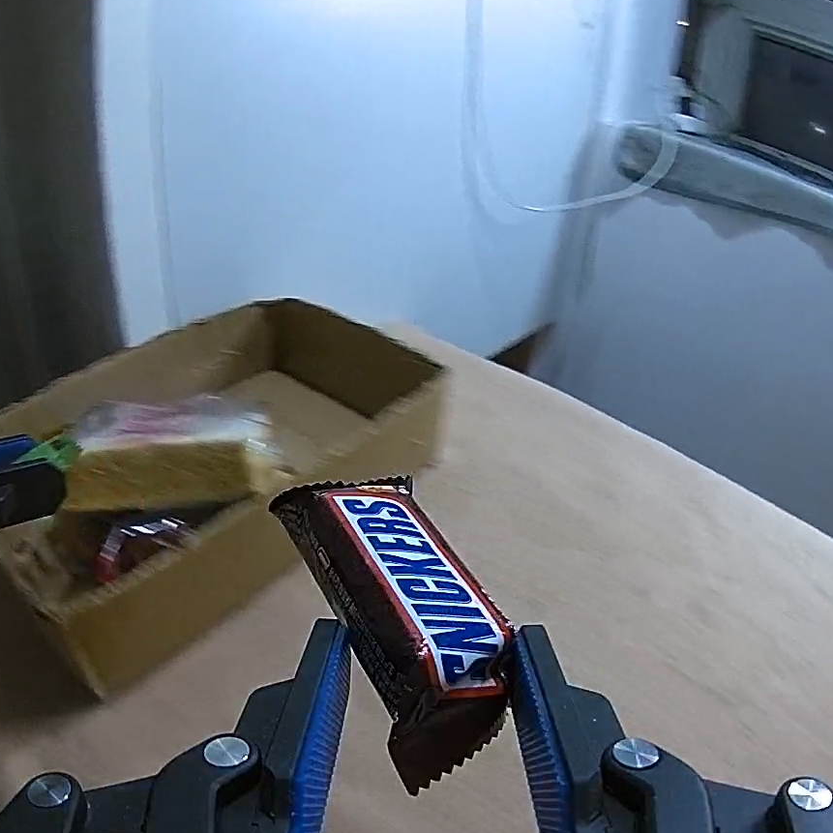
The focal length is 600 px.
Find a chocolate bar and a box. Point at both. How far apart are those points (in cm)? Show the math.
Chocolate bar: at (431, 643), depth ~ 10.6 cm
Box: at (351, 399), depth ~ 40.1 cm
Gap across the image ~ 10.2 cm
Depth gap = 40.1 - 10.6 = 29.5 cm
Total distance = sqrt(gap across the image**2 + depth gap**2) = sqrt(10.2**2 + 29.5**2) = 31.2 cm
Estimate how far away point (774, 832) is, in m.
0.062
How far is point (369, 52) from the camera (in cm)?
36.4
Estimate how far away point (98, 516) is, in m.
0.267
